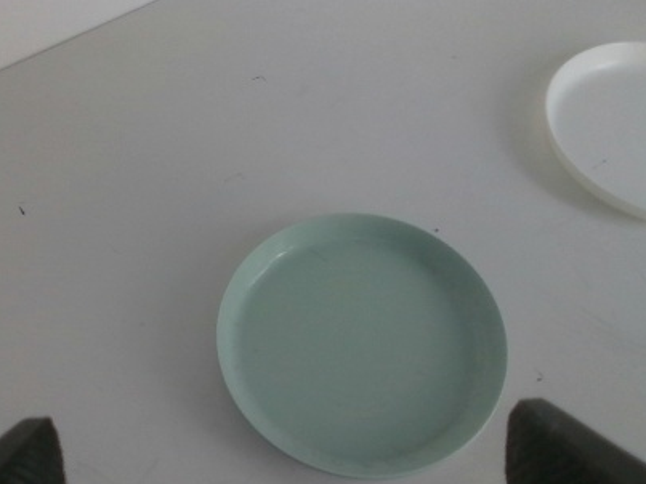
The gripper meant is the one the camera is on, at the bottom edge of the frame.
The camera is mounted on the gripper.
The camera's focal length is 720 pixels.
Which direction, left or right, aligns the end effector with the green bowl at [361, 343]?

Right

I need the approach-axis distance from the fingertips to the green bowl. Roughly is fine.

Roughly 0.36 metres

